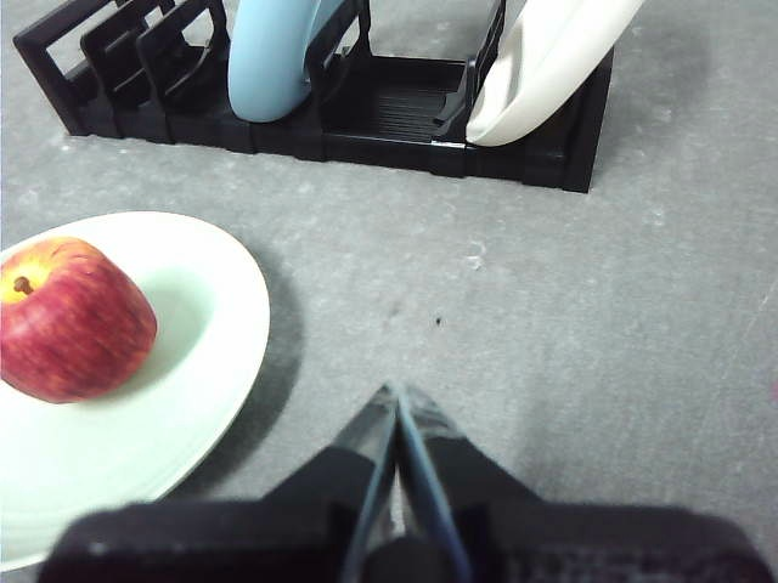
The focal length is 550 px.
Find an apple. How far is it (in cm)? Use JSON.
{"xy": [77, 321], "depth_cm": 23.2}
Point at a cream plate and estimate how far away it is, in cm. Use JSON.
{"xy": [119, 448], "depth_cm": 25.7}
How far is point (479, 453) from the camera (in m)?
0.10
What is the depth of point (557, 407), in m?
0.25
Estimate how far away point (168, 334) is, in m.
0.30
